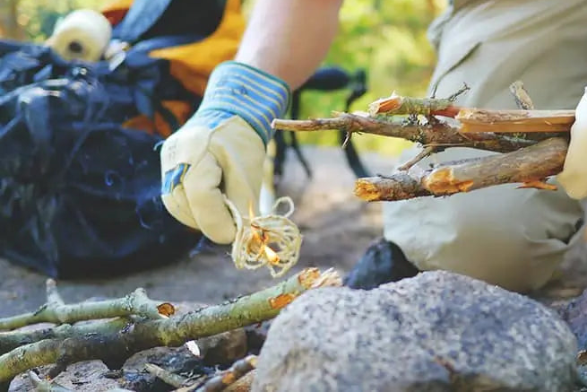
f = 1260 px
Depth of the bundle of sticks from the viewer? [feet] Approximately 4.0 ft
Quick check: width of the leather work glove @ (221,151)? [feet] Approximately 0.4 ft
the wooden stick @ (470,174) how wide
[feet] Approximately 0.1 ft
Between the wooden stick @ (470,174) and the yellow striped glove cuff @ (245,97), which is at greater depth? The yellow striped glove cuff
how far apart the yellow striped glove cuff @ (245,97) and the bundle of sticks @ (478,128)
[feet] Approximately 1.5 ft
